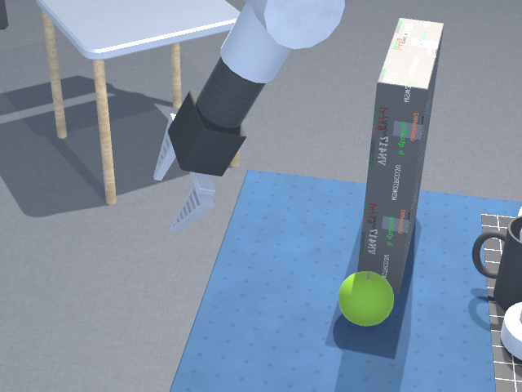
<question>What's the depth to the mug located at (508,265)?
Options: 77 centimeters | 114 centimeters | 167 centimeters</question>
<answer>114 centimeters</answer>
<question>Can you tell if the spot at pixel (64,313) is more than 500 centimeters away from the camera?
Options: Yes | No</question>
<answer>No</answer>
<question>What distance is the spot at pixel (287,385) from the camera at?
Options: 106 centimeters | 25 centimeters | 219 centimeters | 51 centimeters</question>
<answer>106 centimeters</answer>
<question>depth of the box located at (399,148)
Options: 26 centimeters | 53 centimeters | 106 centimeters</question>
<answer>106 centimeters</answer>
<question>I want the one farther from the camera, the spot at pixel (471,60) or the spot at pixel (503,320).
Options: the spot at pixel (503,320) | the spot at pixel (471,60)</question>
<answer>the spot at pixel (471,60)</answer>
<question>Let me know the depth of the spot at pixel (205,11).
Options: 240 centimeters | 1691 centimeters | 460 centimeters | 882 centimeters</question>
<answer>240 centimeters</answer>
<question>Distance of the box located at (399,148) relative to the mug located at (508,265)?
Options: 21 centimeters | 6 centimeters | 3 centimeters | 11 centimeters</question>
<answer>21 centimeters</answer>
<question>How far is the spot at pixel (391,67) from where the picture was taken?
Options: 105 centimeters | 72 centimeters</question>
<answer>105 centimeters</answer>
